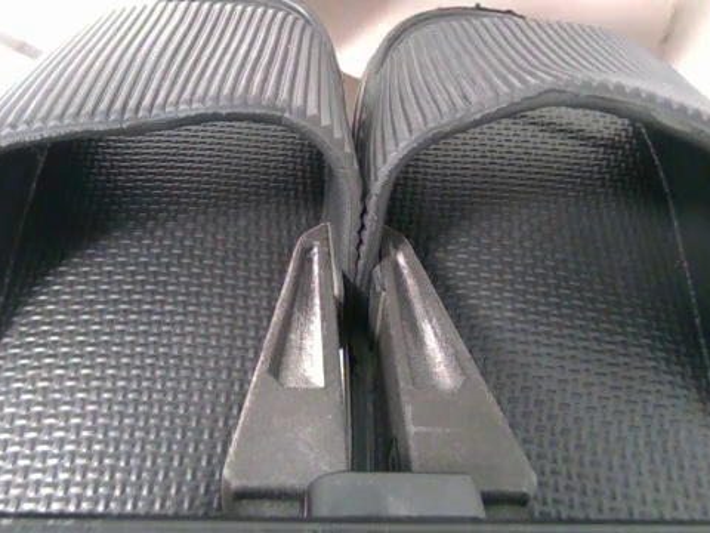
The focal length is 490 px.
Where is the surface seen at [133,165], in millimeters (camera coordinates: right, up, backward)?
(-82, 38, -172)

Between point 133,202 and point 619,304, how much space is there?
0.550 feet

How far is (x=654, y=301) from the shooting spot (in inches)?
6.44

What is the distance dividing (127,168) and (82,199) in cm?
2.0

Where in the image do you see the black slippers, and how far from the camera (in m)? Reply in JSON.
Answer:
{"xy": [142, 193], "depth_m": 0.167}

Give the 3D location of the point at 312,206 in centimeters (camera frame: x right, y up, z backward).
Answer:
(-1.5, 2.1, -16.9)

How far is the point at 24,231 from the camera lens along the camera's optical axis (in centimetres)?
15.0

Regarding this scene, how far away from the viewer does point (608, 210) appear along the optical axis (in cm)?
17.4

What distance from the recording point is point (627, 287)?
0.541ft

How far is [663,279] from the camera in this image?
167 mm

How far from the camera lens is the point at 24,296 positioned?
0.142m

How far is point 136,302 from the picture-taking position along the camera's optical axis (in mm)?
148

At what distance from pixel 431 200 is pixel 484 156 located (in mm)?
26

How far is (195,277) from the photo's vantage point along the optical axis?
0.508 ft

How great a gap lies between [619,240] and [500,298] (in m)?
0.048
